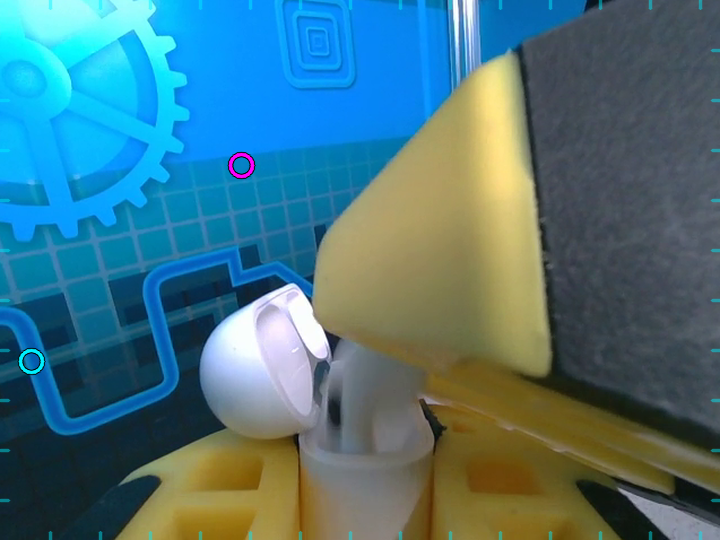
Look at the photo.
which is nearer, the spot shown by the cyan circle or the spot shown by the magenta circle the spot shown by the cyan circle
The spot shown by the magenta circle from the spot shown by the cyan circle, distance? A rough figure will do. approx. 30 cm
